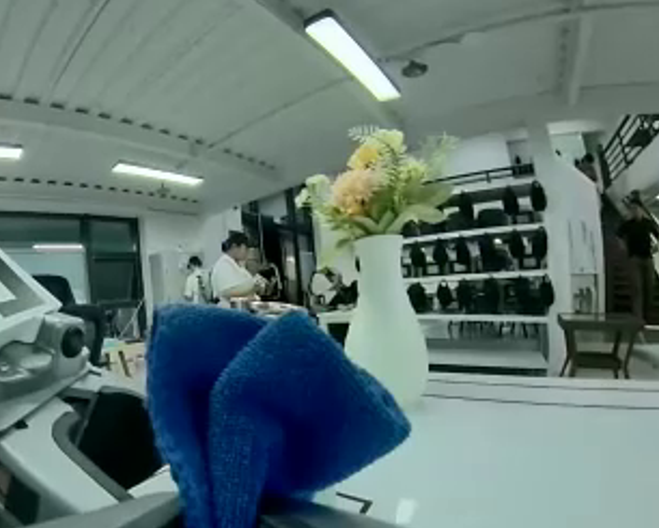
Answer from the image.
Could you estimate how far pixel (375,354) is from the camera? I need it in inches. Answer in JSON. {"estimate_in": 14.7}
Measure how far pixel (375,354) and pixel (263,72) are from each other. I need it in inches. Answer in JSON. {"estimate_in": 115.0}
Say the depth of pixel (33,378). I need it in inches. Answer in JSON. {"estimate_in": 3.7}
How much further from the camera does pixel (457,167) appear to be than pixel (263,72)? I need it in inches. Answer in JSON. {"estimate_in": 69.8}
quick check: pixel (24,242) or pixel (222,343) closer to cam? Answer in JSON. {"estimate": "pixel (222,343)"}
